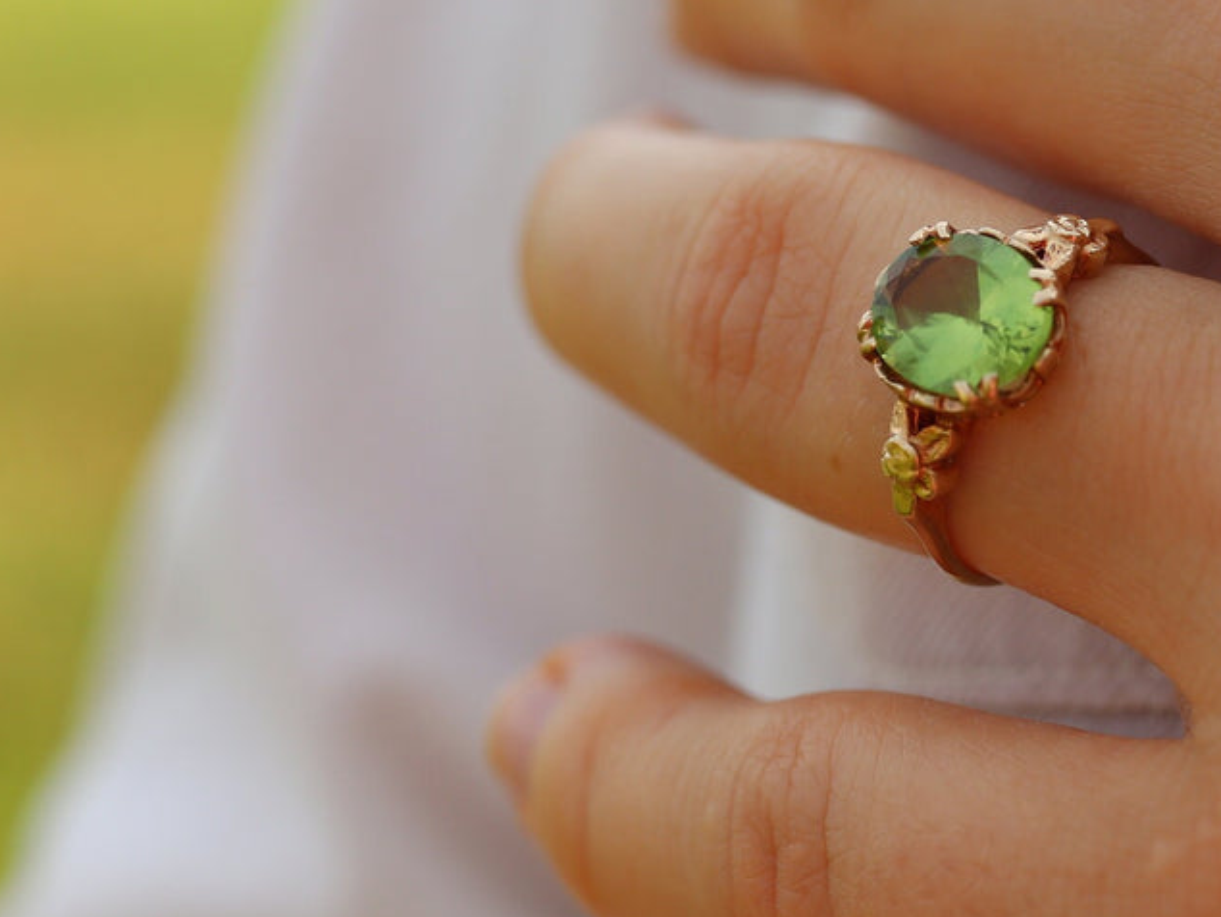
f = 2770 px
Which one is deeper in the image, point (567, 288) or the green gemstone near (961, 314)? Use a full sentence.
Between the green gemstone near (961, 314) and point (567, 288), the greater distance from the camera belongs to point (567, 288).
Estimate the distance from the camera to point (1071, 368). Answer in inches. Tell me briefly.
The camera sees point (1071, 368) at a depth of 5.8 inches.
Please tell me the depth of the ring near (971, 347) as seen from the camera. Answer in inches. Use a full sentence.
Along the camera's viewing axis, the ring near (971, 347) is 5.7 inches out.
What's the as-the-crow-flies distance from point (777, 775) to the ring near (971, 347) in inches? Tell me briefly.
Point (777, 775) and the ring near (971, 347) are 1.1 inches apart.
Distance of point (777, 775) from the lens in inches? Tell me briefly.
The range from the camera to point (777, 775) is 6.0 inches.
